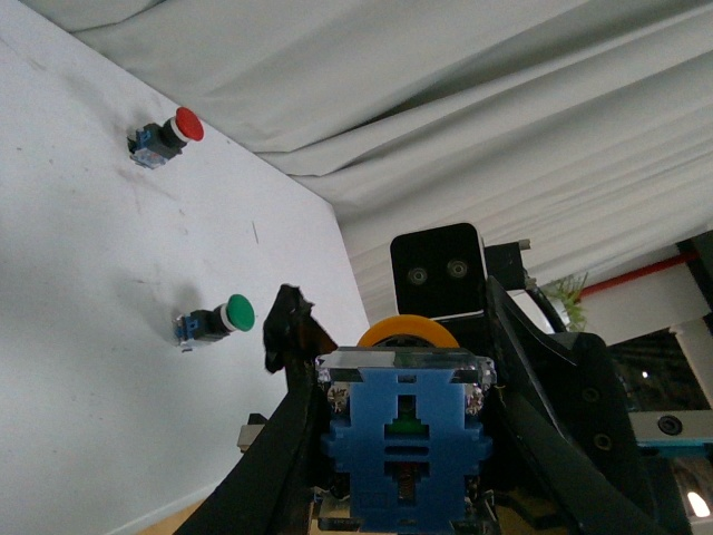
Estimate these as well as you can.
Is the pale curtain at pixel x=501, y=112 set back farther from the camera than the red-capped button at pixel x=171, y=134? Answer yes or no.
yes
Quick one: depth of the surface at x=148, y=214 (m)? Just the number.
0.462
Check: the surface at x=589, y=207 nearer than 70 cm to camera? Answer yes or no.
no
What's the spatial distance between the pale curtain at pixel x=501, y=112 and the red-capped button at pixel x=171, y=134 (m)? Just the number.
0.561
